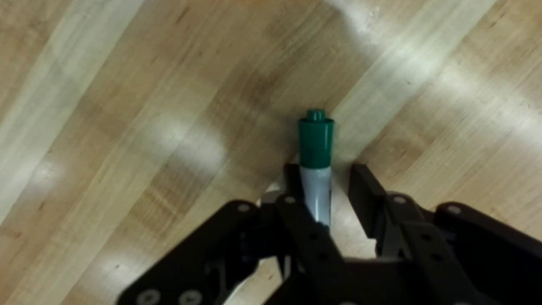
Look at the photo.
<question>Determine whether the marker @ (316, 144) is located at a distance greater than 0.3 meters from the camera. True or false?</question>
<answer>false</answer>
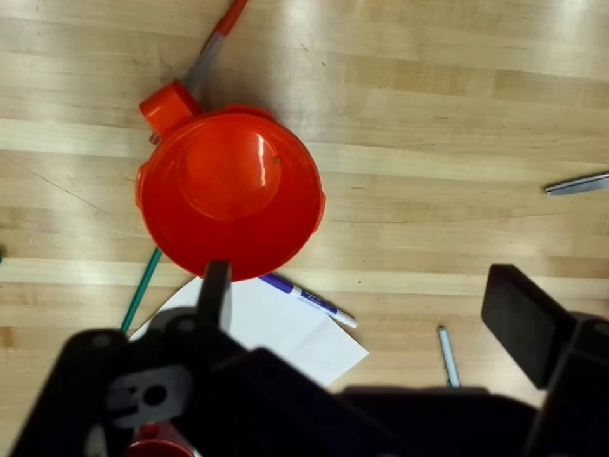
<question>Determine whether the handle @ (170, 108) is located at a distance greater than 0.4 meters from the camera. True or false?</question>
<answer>false</answer>
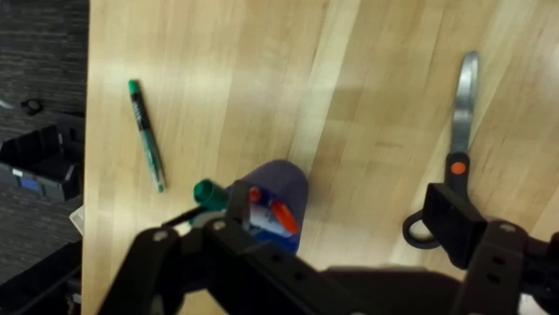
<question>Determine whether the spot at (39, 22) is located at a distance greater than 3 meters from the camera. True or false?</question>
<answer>false</answer>
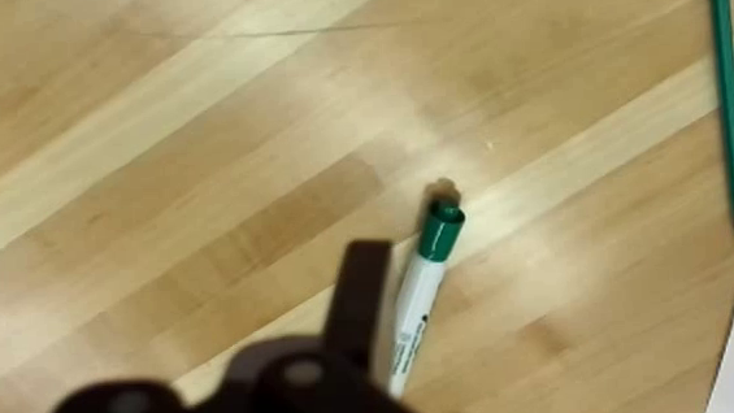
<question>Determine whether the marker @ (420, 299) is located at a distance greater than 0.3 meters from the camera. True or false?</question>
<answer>true</answer>
